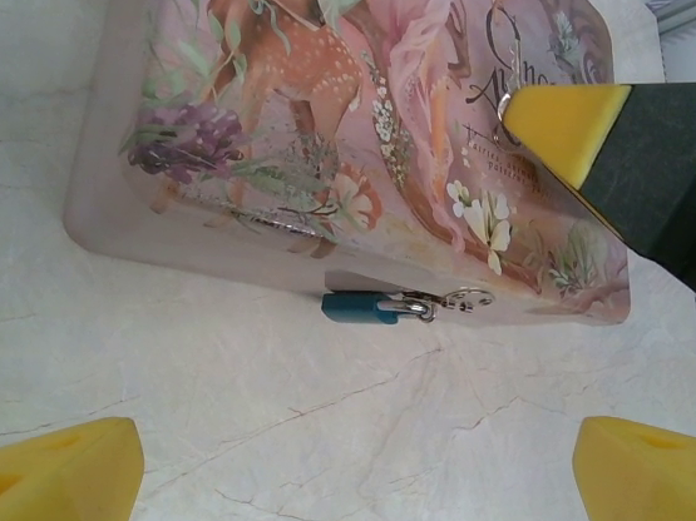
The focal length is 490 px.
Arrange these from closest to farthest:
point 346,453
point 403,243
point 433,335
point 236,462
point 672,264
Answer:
1. point 403,243
2. point 672,264
3. point 236,462
4. point 346,453
5. point 433,335

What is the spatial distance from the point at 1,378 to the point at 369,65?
145 millimetres

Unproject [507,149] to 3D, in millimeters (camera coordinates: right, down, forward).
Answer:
(62, -43, 190)

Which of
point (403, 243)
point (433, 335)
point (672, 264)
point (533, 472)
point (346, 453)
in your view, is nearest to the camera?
point (403, 243)

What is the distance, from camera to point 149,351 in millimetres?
177

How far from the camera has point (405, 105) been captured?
15.4 centimetres

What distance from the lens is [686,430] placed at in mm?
507

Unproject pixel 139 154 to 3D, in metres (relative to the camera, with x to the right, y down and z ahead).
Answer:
(-0.042, -0.021, 0.098)

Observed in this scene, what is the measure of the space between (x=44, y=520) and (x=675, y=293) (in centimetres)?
62.8

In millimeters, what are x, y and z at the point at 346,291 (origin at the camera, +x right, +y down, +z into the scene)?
(0, 13, 201)

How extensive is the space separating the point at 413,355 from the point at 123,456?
190 millimetres

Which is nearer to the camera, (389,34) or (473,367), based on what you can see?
(389,34)

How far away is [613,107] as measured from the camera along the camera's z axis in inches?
5.94

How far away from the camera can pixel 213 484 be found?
18.5 cm

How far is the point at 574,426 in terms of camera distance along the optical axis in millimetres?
361

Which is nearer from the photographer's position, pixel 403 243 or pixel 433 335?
pixel 403 243

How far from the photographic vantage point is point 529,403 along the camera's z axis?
1.069 ft

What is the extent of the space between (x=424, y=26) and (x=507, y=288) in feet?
0.31

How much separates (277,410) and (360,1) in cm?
15.6

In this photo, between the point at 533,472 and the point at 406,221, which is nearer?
the point at 406,221

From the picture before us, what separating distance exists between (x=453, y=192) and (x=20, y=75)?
5.86 inches

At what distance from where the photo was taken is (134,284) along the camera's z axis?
0.18 m

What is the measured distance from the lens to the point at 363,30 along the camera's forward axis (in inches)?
5.72
